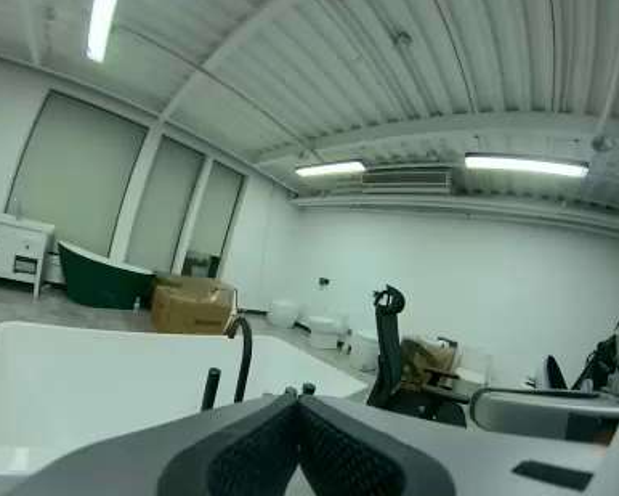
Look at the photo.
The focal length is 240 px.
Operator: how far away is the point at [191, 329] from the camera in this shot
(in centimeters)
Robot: approximately 236.7 centimeters
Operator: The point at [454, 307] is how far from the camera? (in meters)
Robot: approximately 3.146 meters
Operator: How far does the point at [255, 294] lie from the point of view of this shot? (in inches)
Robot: approximately 190.1 inches
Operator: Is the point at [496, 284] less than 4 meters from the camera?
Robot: yes
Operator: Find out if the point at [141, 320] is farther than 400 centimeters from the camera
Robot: no
